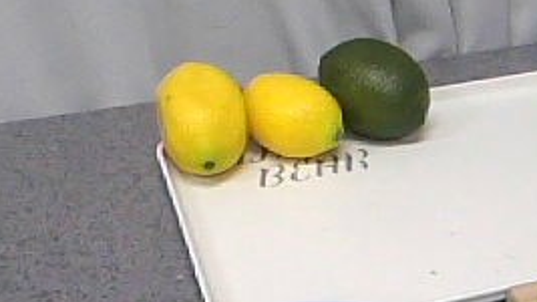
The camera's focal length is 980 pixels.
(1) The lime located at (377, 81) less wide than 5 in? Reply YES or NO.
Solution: YES
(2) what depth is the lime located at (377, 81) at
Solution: 68.5 cm
